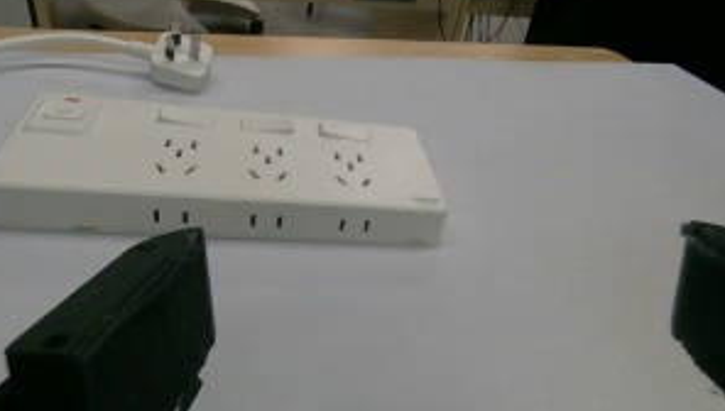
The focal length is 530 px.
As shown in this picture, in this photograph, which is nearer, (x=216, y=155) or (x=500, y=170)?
(x=216, y=155)

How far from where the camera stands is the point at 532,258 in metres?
0.30

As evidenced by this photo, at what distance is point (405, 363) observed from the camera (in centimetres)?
22.5

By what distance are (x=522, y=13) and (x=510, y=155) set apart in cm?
160.2

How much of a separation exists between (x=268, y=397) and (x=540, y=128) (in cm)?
33.2

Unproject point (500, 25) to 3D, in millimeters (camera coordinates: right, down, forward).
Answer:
(474, -613, 1803)

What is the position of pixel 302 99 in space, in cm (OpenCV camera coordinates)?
(-4.4, -7.9, 40.0)

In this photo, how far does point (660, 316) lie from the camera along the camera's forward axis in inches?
10.88

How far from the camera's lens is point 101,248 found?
0.25 metres

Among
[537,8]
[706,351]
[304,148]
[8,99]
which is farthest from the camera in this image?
[537,8]

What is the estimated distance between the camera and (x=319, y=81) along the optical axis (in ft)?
1.41

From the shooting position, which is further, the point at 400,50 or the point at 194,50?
the point at 400,50

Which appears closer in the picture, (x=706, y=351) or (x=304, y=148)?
(x=706, y=351)

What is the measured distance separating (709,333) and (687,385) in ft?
0.65

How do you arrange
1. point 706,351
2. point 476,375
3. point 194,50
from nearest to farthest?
point 706,351 → point 476,375 → point 194,50

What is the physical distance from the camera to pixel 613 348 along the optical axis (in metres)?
0.25

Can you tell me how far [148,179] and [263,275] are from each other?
6.9 cm

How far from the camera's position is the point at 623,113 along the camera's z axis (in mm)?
504

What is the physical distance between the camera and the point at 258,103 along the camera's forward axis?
0.38 meters

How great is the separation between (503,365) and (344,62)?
0.32m

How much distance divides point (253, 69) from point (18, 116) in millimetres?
165

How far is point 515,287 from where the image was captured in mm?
275

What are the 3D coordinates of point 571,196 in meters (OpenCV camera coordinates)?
(0.145, -0.006, 0.361)
